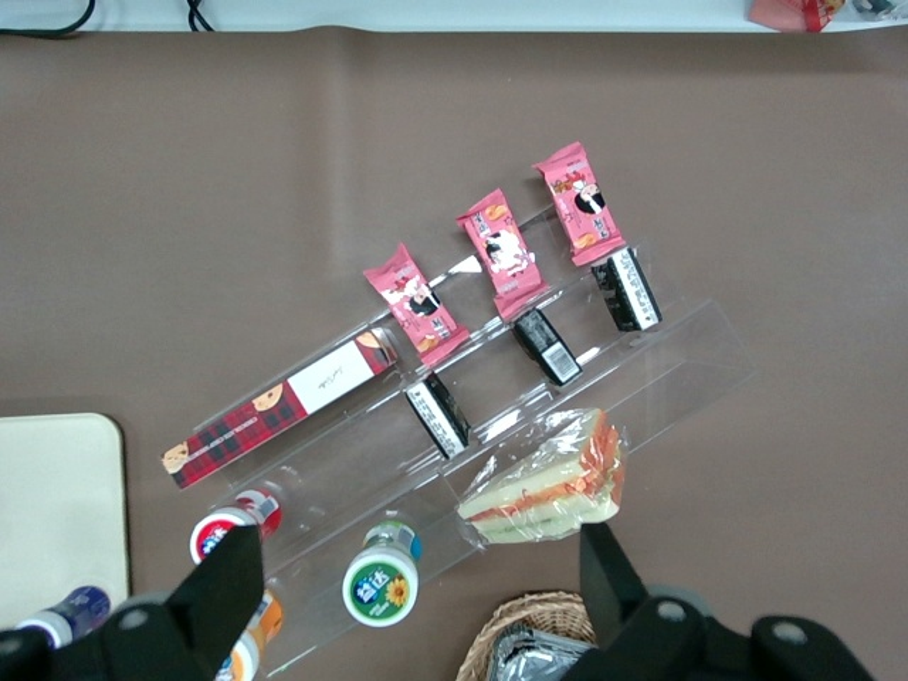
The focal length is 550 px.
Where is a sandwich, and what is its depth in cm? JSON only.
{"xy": [565, 485], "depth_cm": 39.6}
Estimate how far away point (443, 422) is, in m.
0.501
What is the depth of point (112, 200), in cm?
63.7
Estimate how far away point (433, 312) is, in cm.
56.9
